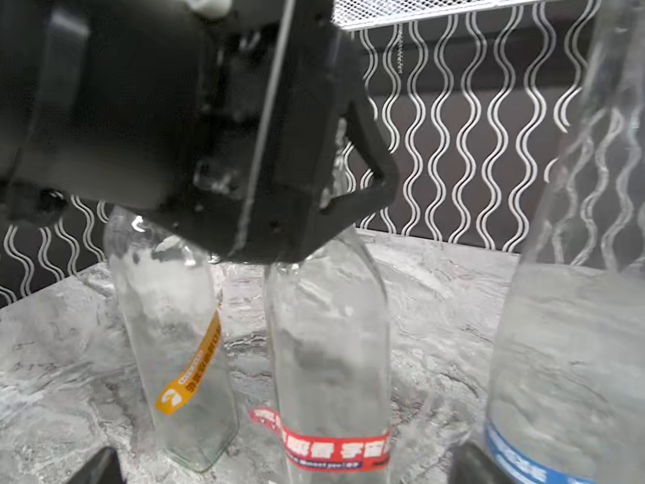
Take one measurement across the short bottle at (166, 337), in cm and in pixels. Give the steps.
True size ≈ 6.4 cm
Opposite edges: (132, 348), (220, 321)
Apparent size = sqrt((220 - 132)^2 + (348 - 321)^2) = 92 px
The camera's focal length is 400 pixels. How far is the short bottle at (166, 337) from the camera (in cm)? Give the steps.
Distance from the camera = focal length * true size / apparent size = 400 * 6.4 / 92 = 27.8 cm
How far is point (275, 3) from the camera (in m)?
0.090
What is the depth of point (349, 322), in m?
0.167
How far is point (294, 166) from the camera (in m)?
0.094
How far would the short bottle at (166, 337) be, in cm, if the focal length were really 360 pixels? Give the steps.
Distance from the camera = focal length * true size / apparent size = 360 * 6.4 / 92 = 25.0 cm
